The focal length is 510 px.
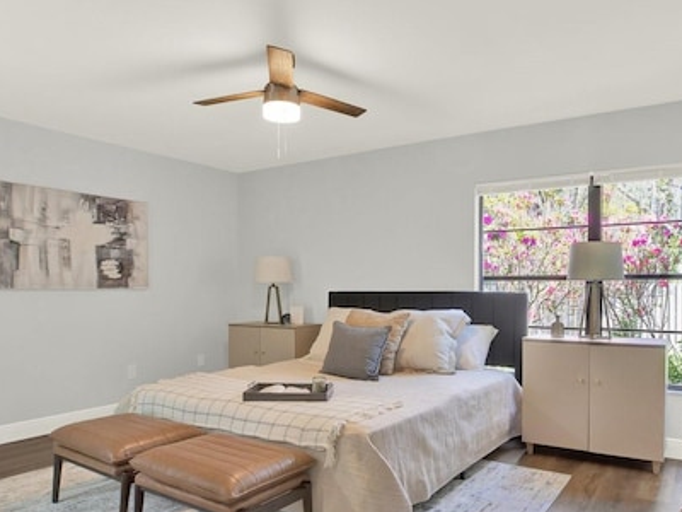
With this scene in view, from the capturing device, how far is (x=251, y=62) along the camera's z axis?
3210 millimetres

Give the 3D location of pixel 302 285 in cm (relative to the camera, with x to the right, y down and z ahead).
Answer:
(-39, 34, 570)

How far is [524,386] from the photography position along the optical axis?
3.62 metres

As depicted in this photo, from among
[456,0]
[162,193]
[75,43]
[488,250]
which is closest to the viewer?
[456,0]

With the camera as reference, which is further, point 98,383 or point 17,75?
point 98,383

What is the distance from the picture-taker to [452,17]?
8.43ft

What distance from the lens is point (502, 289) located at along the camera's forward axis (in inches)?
172

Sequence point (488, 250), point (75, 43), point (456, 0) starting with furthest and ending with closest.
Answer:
point (488, 250)
point (75, 43)
point (456, 0)

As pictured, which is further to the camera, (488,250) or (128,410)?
(488,250)

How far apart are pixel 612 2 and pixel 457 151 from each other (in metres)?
2.28

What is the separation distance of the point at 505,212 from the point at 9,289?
413 cm

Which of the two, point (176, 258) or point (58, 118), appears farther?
point (176, 258)

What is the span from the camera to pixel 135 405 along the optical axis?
11.1ft

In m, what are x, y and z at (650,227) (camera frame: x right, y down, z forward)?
(2.36, -0.22, 3.67)

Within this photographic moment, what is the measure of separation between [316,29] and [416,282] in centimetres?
260

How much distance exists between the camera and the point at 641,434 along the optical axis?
3122 millimetres

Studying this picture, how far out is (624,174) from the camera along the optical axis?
370 cm

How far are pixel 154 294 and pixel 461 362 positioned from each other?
128 inches

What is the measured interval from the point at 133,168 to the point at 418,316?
3.19 m

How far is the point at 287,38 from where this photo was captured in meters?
2.87

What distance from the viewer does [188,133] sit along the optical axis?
479 cm

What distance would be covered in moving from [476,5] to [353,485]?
231cm

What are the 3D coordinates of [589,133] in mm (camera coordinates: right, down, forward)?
(1955, -954, 3892)
